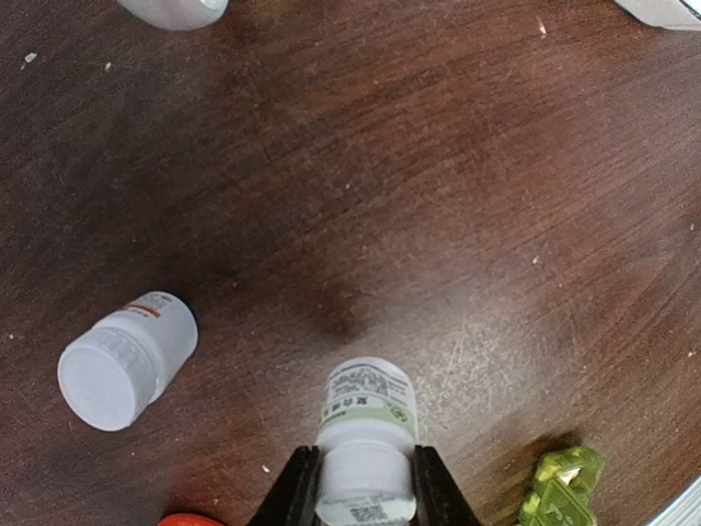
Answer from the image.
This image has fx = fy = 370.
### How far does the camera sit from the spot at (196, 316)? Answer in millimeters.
142 mm

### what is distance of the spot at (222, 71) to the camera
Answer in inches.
5.0 in

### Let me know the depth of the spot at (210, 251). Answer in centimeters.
13.9 cm

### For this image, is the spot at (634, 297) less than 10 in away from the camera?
yep

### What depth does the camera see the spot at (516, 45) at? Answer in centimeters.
13.7 cm

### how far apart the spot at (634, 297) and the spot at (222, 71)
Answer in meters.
0.233 m

